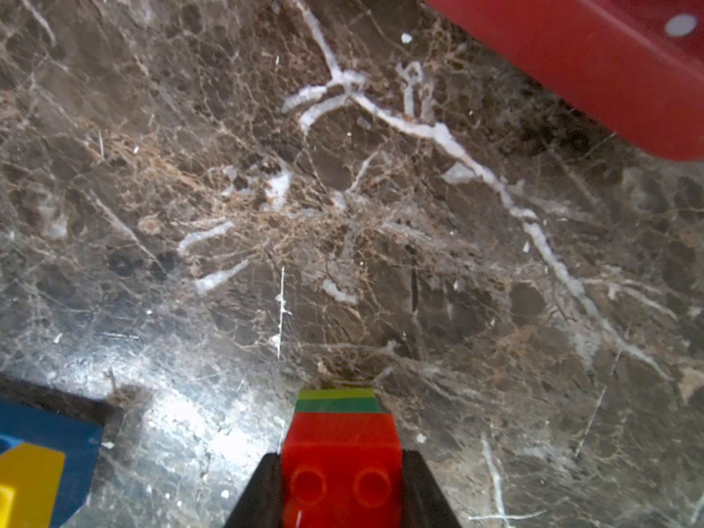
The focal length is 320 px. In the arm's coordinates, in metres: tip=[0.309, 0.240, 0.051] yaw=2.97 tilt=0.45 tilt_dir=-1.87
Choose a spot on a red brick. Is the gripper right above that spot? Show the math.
Red brick: pixel (341, 477)
Going straight down, the gripper lands at: (344, 469)
Gap right in the picture ≈ -0.001 m
Gap up in the picture ≈ 0.005 m, ignoring height (the point only appears below the landing spot because of the viewpoint)
Picture right, in the arm's axes = (cos(yaw), sin(yaw)) = (cos(2.97), sin(2.97)) = (-0.985, 0.171)
Picture up, in the arm's axes = (-sin(yaw), cos(yaw)) = (-0.171, -0.985)
Move = gap right · picture right + gap up · picture up = -0.001 · (-0.985, 0.171) + 0.005 · (-0.171, -0.985) = (0.000, -0.005) m
Goal = tip + move = (0.309, 0.240) + (0.000, -0.005) = (0.309, 0.235) m
Distance to move = √(0.000² + (-0.005)²) = 0.005 m
Lined up (within 0.02 m)? 0.005 < 0.02, so yes
